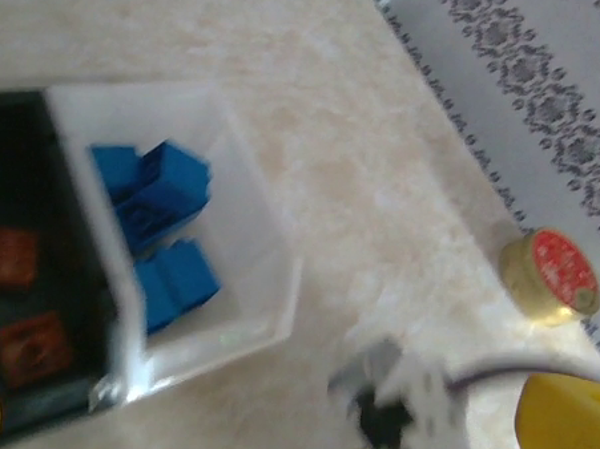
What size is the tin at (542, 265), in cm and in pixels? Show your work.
Physical size ≈ 8.9 cm
Edges: (528, 236), (570, 320)
Size in the image = sqrt((570 - 528)^2 + (320 - 236)^2) = 94 px
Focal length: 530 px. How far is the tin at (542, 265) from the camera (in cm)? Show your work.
Distance from the camera = focal length * physical size / size in the image = 530 * 8.9 / 94 = 50.2 cm
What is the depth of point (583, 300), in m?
0.513
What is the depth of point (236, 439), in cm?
33.6
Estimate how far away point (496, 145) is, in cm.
67.8
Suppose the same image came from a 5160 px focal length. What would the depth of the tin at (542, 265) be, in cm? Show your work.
Distance from the camera = focal length * physical size / size in the image = 5160 * 8.9 / 94 = 488.6 cm
